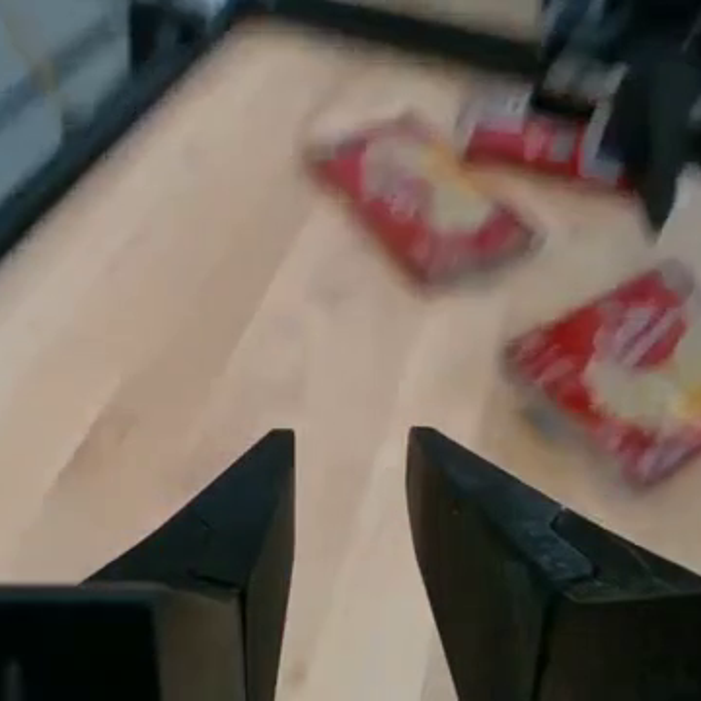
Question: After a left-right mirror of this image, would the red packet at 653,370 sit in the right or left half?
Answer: left

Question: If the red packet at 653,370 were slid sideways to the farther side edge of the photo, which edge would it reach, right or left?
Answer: left

